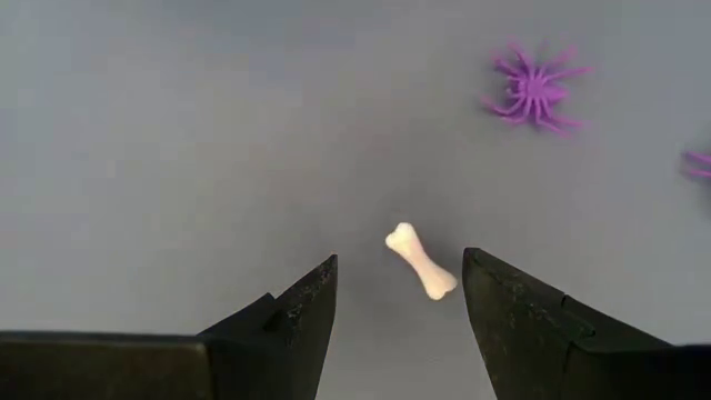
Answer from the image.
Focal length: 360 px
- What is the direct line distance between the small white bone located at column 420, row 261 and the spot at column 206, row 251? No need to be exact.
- 6 centimetres.
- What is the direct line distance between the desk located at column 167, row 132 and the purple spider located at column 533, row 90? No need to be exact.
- 11 centimetres.
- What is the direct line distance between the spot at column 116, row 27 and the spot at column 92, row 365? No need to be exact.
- 11 centimetres.
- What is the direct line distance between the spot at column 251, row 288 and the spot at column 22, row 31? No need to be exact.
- 11 centimetres.
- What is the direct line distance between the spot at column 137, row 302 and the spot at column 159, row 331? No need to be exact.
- 1 centimetre.
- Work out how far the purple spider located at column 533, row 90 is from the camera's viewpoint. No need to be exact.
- 11 centimetres.
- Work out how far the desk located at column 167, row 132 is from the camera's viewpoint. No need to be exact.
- 11 centimetres.
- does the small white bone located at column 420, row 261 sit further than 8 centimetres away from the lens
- Yes.
